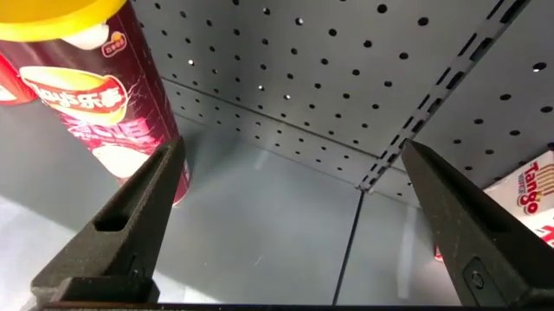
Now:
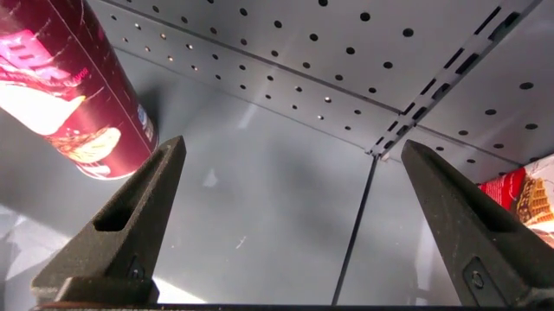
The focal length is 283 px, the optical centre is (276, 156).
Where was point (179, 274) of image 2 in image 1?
[211, 285]
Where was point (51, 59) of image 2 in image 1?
[148, 131]
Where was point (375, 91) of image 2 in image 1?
[357, 142]
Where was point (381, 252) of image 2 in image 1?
[369, 268]
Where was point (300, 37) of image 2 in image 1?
[302, 105]
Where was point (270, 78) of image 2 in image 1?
[279, 131]
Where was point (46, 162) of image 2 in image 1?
[102, 198]
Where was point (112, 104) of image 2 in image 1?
hidden
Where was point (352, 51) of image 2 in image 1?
[339, 115]
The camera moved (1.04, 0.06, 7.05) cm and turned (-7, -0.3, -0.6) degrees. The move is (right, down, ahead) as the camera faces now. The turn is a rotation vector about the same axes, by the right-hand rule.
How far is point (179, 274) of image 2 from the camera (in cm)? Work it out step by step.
Same point in image 1: (211, 285)
Lens distortion: small
Without the rotation = (211, 285) rotated by (7, 0.3, 0.6) degrees = (214, 245)
Parallax in x = 214 - 179 = 35 px
Pixels from centre = 214 - 276 = -62 px
Depth = (focal length * move right - pixels from centre * move ahead) / parallax = (283 * 1.04 - (-62) * 7.05) / 35 = (294.32 - (-437.1)) / 35 = 731.42 / 35 = 20.9 cm
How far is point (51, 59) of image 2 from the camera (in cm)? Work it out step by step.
Same point in image 1: (148, 131)
Lens distortion: small
Without the rotation = (148, 131) rotated by (7, 0.3, 0.6) degrees = (148, 94)
Parallax in x = 148 - 51 = 97 px
Pixels from centre = 148 - 276 = -128 px
Depth = (focal length * move right - pixels from centre * move ahead) / parallax = (283 * 1.04 - (-128) * 7.05) / 97 = (294.32 - (-902.4)) / 97 = 1196.72 / 97 = 12.3 cm
